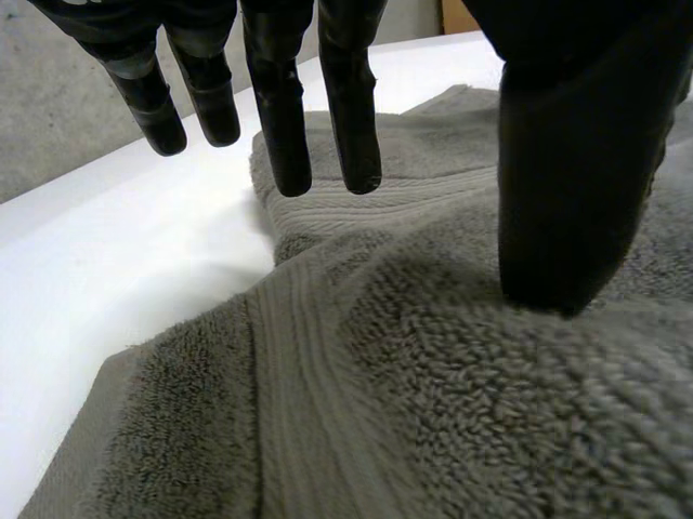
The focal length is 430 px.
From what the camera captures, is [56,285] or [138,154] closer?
[56,285]

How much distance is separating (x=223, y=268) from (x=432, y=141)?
150mm

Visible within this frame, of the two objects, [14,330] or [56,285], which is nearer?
[14,330]

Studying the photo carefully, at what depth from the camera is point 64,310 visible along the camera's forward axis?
22.0 cm

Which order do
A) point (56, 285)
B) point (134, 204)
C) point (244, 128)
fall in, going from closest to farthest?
point (56, 285) < point (134, 204) < point (244, 128)

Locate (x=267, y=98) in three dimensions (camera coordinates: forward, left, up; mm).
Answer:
(138, 26, 54)

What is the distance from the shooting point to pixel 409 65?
0.553 meters

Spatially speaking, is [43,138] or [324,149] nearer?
[324,149]

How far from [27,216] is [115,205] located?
124 mm

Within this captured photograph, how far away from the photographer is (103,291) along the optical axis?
22.7cm

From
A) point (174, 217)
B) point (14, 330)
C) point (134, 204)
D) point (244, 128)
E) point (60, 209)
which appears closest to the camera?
point (14, 330)

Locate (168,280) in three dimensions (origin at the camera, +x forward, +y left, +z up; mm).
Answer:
(218, 92, -9)

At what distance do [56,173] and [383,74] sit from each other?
42.8 cm

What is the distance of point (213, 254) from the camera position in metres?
0.230

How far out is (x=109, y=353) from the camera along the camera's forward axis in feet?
0.580

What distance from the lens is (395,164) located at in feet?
0.803

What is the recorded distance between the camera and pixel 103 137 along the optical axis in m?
0.561

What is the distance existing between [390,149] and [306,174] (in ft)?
0.369

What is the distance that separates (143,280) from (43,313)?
5.7 cm

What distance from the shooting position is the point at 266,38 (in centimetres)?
12.1

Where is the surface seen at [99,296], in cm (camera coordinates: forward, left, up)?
(22.3, 13.1, -1.8)

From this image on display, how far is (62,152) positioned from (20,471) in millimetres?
505

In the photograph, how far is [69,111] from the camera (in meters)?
0.524
